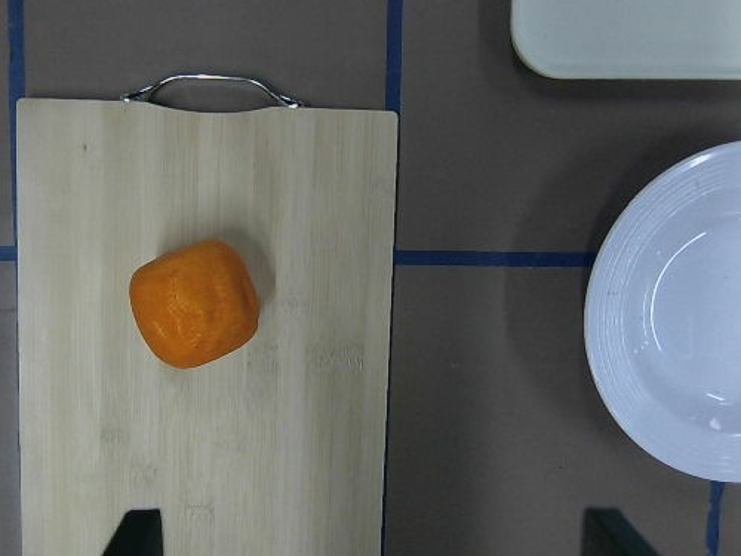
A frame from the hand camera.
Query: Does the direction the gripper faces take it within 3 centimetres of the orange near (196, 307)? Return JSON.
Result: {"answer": false}
